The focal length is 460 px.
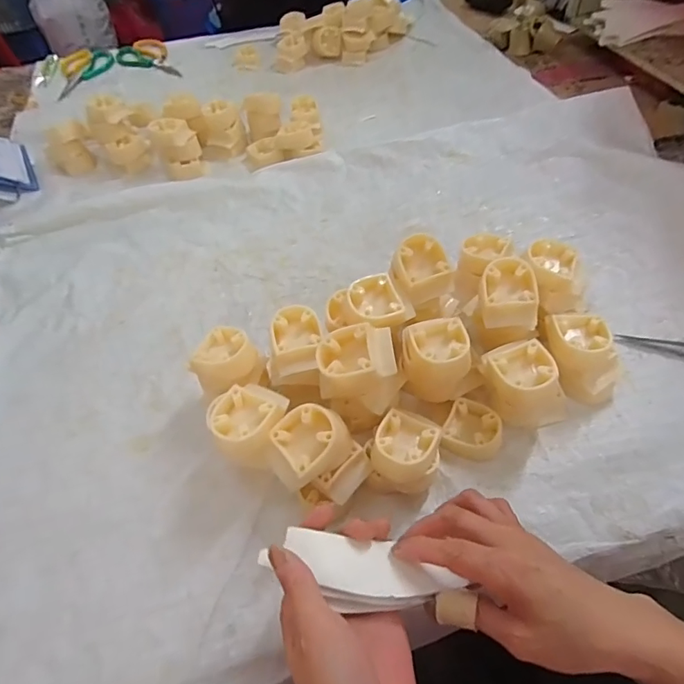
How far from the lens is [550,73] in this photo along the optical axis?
2.764 ft

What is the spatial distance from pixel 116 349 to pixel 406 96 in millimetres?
647

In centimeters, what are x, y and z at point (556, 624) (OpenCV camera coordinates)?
(11.8, 15.5, 25.5)

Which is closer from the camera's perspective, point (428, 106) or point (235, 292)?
point (235, 292)

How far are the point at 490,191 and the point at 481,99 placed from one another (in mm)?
259

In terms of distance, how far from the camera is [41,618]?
35.6 cm

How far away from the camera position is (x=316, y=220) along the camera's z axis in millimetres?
629

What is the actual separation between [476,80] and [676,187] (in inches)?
16.59

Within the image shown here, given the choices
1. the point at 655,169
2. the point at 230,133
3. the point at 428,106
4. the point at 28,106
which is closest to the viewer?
the point at 655,169

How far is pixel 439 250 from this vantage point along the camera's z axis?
0.435 metres

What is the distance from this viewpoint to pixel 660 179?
59.1 cm

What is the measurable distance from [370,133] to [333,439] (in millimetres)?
593

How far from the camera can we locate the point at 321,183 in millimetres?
669

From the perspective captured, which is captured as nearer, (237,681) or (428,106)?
(237,681)

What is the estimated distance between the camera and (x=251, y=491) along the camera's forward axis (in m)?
0.405

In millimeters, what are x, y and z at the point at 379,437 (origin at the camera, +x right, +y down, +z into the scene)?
(30, 76, 368)

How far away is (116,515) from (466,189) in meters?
0.579

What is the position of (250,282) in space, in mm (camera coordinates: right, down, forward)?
(-112, -73, 568)

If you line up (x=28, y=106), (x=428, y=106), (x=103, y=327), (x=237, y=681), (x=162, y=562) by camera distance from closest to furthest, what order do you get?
(x=237, y=681), (x=162, y=562), (x=103, y=327), (x=428, y=106), (x=28, y=106)

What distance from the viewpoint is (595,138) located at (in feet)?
2.235

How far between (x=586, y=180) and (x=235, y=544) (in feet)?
2.072

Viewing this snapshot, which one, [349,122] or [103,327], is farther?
[349,122]

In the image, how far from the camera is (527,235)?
0.587m
